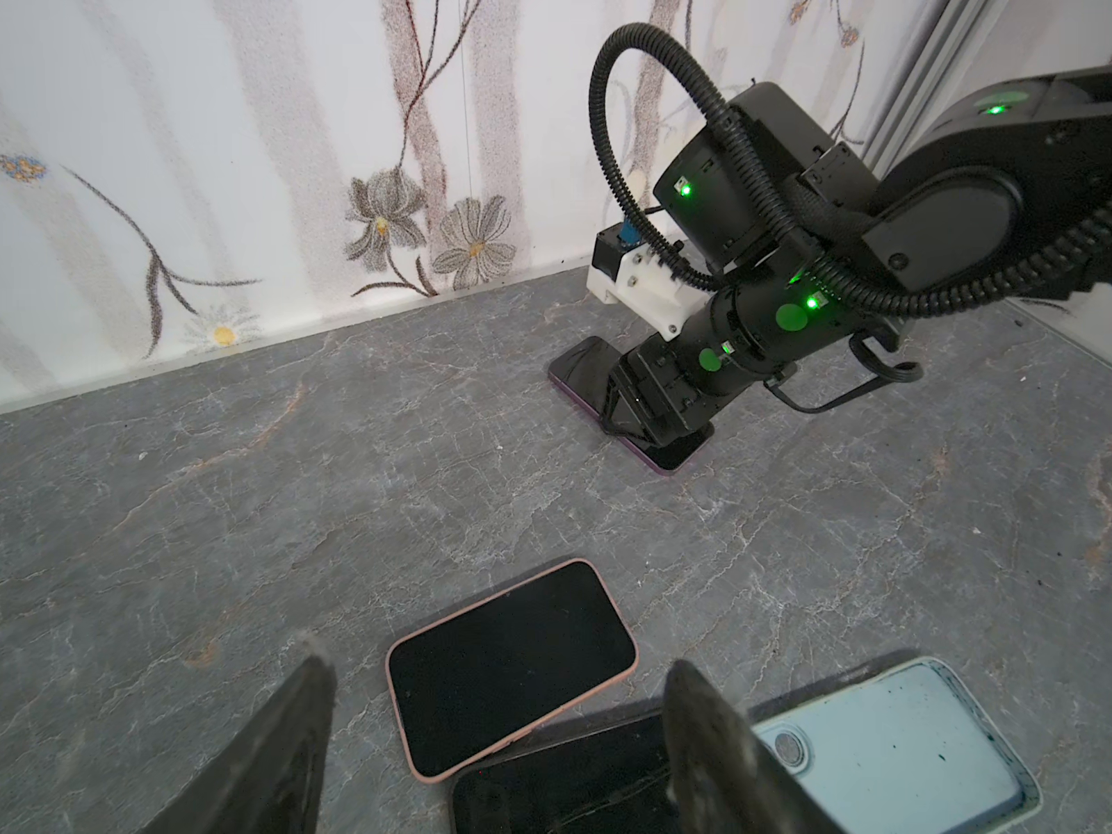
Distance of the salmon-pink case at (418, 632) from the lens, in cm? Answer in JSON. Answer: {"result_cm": 29.8}
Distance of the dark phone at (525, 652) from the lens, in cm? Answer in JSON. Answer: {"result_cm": 29.3}
